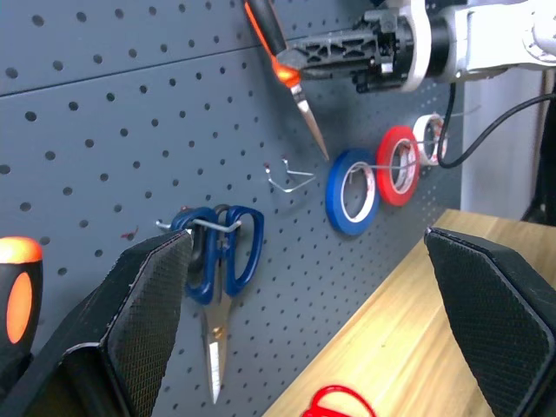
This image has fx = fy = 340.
(1) Is it the spot at pixel (417, 292) or the spot at pixel (366, 54) that's farther from the camera?
Solution: the spot at pixel (417, 292)
(2) Tell me how far into the scene the spot at pixel (338, 138) sits, measured from the camera.
Solution: 403 mm
(3) i need the depth for the spot at pixel (298, 64)
Solution: 269 mm
(4) If you measured from the camera, would the spot at pixel (323, 53) or the spot at pixel (438, 176) be closer?
Solution: the spot at pixel (323, 53)
(5) The spot at pixel (360, 295) is how far from the camera?
Solution: 527 mm
